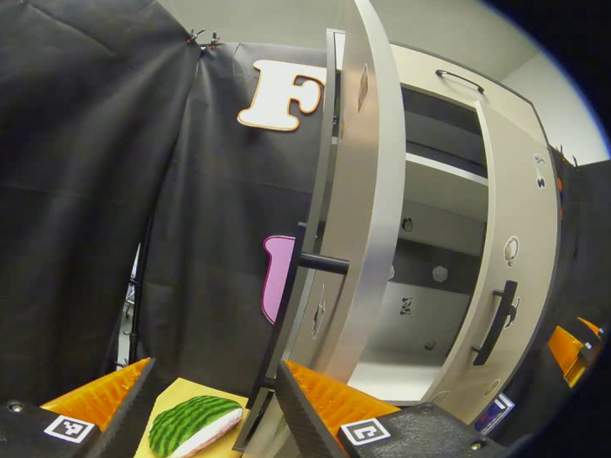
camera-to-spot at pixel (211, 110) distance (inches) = 27.3
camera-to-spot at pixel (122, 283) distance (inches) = 23.2
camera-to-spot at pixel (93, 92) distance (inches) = 16.0
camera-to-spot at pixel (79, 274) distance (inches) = 18.1
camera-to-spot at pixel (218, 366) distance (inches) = 26.5
